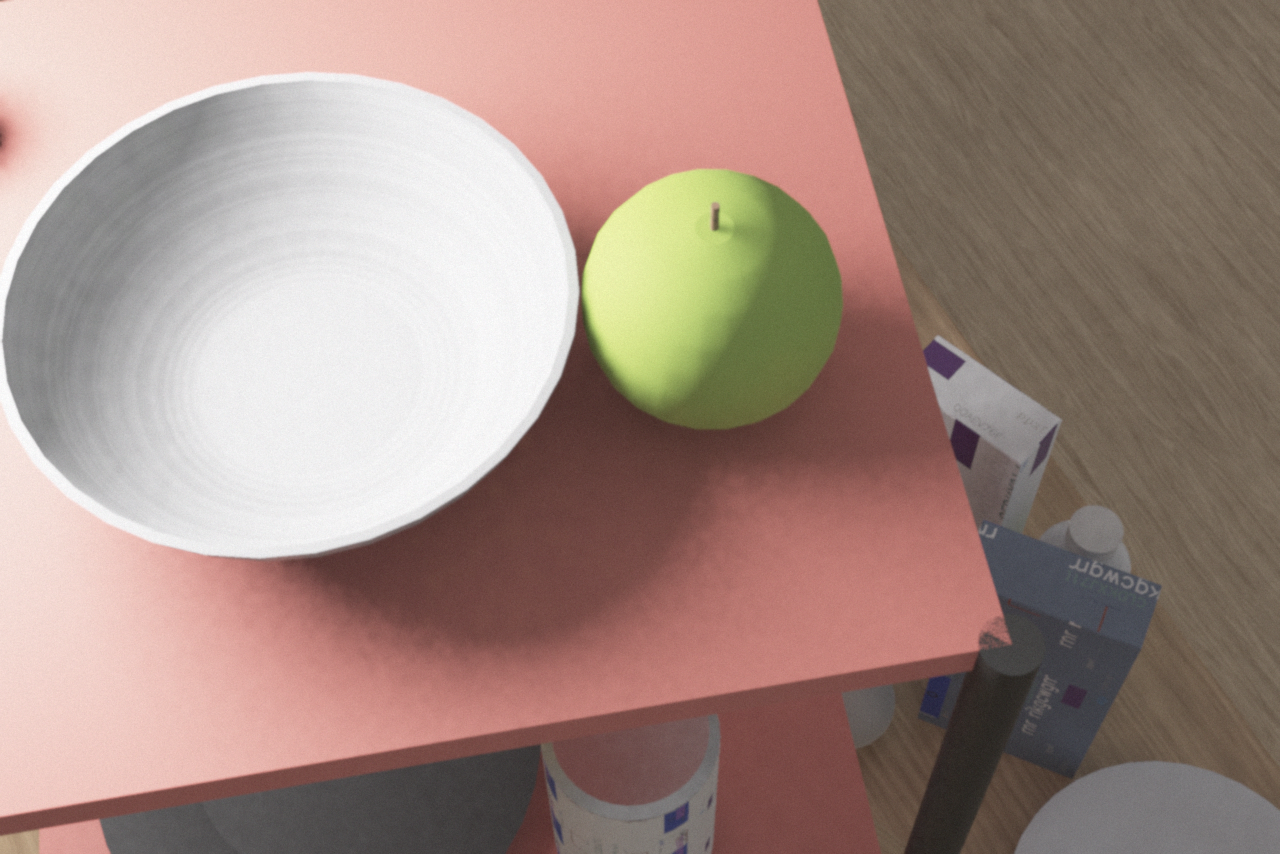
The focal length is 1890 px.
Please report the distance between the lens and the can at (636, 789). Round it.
68 cm.
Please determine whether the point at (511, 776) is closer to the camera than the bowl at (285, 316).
No.
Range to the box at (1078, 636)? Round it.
98 cm.
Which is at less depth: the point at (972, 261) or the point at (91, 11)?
The point at (91, 11).
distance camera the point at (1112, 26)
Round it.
226 cm.
